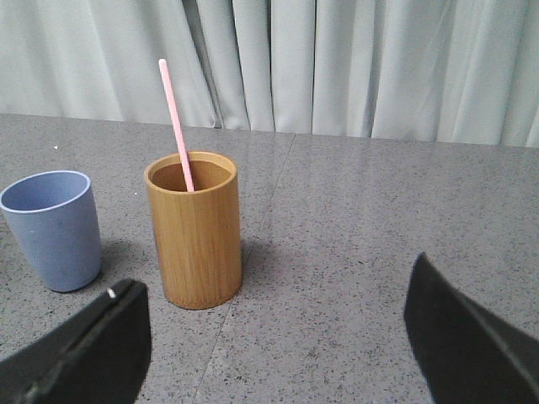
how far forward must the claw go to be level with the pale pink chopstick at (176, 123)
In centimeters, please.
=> Approximately 28.5 cm.
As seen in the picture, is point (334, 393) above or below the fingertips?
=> Below.
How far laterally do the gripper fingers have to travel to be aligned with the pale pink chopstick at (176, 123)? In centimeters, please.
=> Left 8.9 cm.
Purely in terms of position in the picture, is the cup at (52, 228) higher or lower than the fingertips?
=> Higher.
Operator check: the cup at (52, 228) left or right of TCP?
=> Left.
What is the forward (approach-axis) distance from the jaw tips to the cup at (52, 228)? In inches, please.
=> Approximately 9.3 in.
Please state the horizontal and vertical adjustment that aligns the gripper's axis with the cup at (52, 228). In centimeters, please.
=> Left 19.4 cm and down 8.9 cm.
